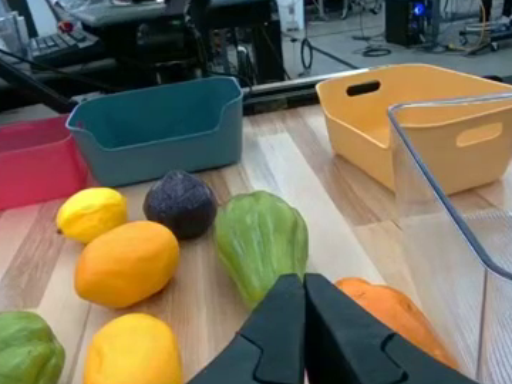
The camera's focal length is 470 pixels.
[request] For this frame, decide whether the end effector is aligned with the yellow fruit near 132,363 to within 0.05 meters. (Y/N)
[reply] N
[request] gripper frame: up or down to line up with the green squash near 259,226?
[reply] down
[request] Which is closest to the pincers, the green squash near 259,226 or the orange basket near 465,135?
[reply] the green squash
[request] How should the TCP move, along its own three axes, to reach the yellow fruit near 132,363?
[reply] left by 0.073 meters, down by 0.093 meters, forward by 0.096 meters
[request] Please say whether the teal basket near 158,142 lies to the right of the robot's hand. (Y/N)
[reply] N
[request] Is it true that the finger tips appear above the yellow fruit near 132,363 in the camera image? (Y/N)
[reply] Y
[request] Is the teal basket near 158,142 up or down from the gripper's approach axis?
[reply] down
